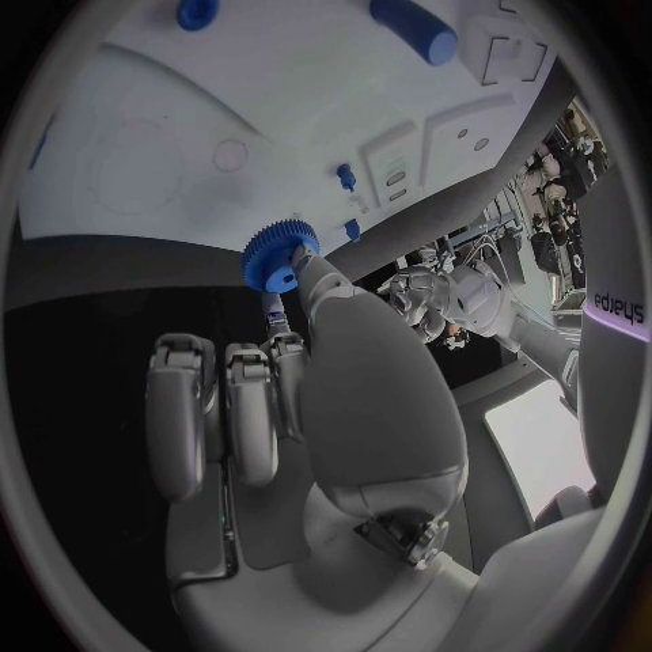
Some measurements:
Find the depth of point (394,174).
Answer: Roughly 16.4 centimetres from the viewpoint.
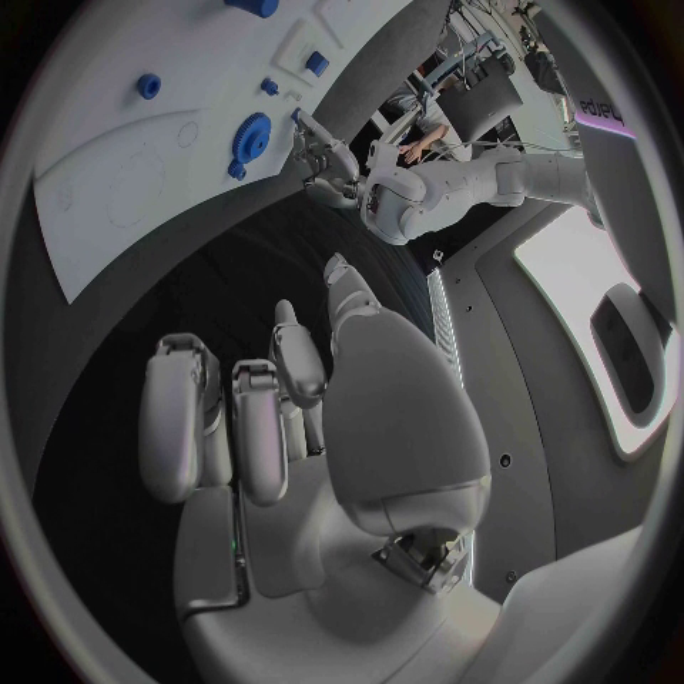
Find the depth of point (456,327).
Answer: Roughly 198.0 centimetres from the viewpoint.
